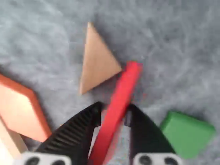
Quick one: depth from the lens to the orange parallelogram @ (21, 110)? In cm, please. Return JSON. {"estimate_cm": 11.5}
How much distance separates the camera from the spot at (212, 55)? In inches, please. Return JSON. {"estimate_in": 3.8}
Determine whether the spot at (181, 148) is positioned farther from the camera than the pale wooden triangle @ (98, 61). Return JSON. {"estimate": true}
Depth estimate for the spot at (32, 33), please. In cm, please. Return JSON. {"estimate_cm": 9.6}
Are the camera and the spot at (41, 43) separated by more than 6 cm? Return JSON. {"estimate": true}
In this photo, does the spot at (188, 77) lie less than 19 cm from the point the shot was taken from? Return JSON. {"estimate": true}
